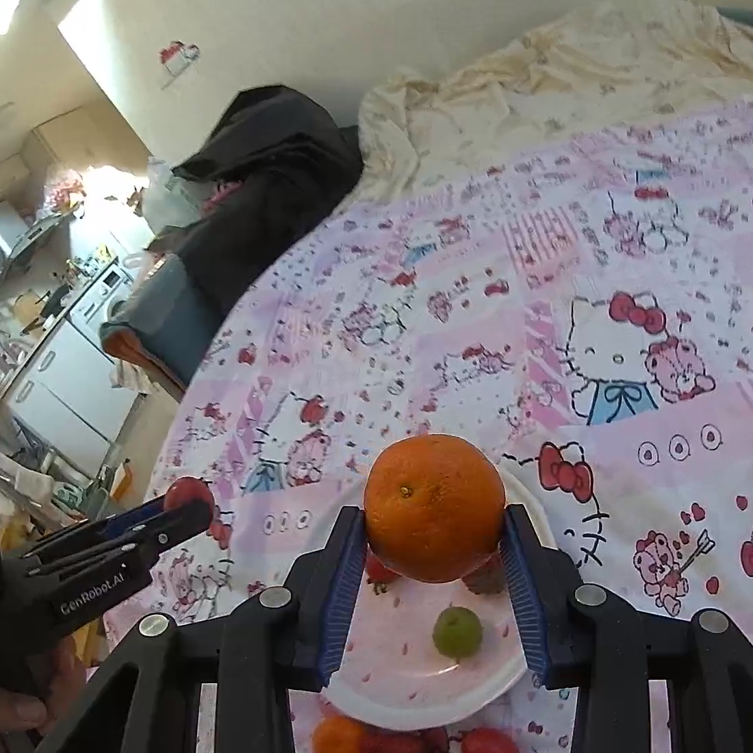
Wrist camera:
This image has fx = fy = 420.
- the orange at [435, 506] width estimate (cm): 4.1
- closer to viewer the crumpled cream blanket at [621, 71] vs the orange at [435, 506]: orange
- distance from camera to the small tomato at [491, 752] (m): 0.172
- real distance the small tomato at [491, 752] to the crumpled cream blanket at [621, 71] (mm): 1319
